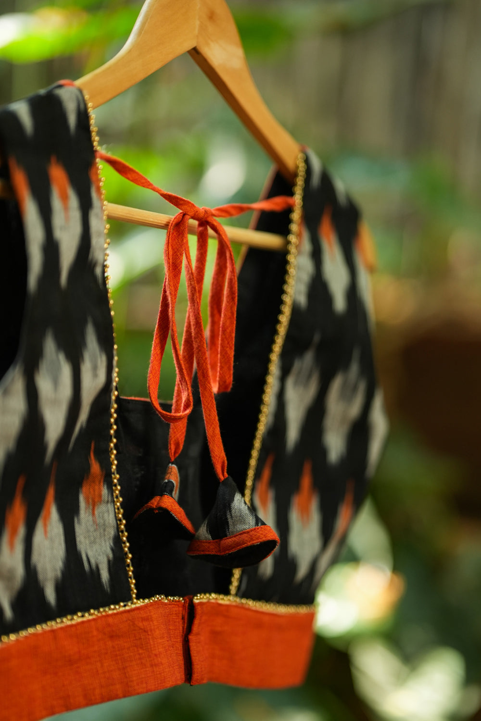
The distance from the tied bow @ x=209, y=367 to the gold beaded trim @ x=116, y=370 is 6 centimetres.
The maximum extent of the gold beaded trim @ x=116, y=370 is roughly 32 centimetres.
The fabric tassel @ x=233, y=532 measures 5 centimetres across.
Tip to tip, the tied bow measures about 23 centimetres.
